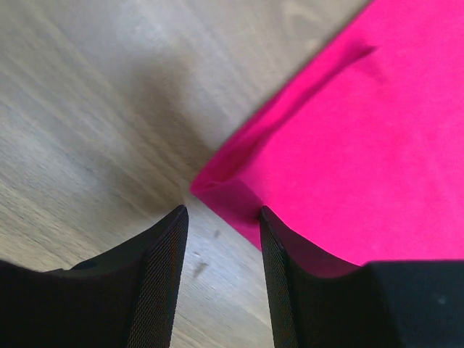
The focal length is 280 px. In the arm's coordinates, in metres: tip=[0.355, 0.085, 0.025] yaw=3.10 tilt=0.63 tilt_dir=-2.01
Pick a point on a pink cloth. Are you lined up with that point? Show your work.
Pink cloth: at (353, 154)
Where the gripper would land, going straight down: (218, 208)
Gap right in the picture ≈ 0.082 m
Gap up in the picture ≈ 0.024 m
Picture right, in the arm's axes = (cos(yaw), sin(yaw)) = (cos(3.10), sin(3.10)) = (-0.999, 0.042)
Picture up, in the arm's axes = (-sin(yaw), cos(yaw)) = (-0.042, -0.999)
Move = gap right · picture right + gap up · picture up = 0.082 · (-0.999, 0.042) + 0.024 · (-0.042, -0.999) = (-0.083, -0.021) m
Goal = tip + move = (0.355, 0.085) + (-0.083, -0.021) = (0.272, 0.064) m
Length of the move = √((-0.083)² + (-0.021)²) = 0.086 m
Lined up (within 0.02 m)? 0.086 ≥ 0.02, so no
